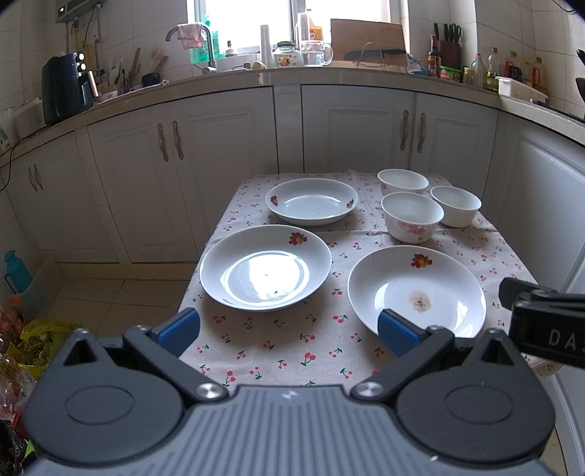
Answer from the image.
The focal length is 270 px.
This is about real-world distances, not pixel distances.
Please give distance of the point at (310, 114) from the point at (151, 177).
62.1 centimeters.
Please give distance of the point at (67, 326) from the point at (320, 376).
110.7 centimeters.
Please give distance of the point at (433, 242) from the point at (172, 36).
123.1 centimeters.
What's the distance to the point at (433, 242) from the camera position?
42.6 centimeters.
